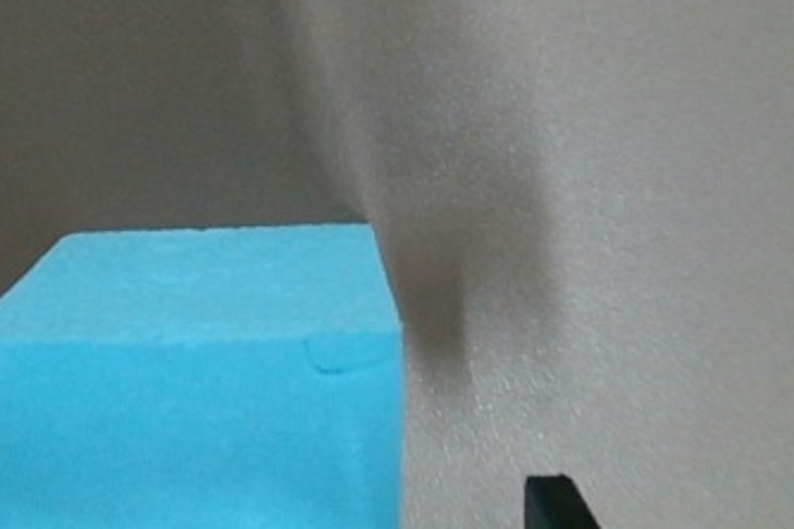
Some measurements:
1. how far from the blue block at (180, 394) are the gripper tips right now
57 mm.
